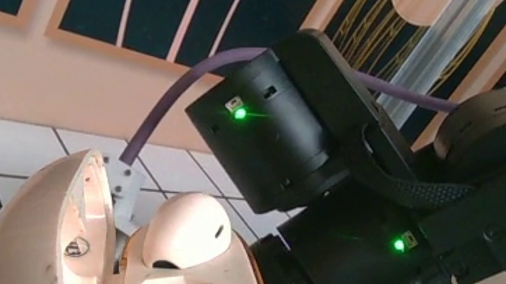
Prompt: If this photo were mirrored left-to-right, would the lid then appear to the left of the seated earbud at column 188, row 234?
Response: no

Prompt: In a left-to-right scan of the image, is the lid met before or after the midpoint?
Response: before

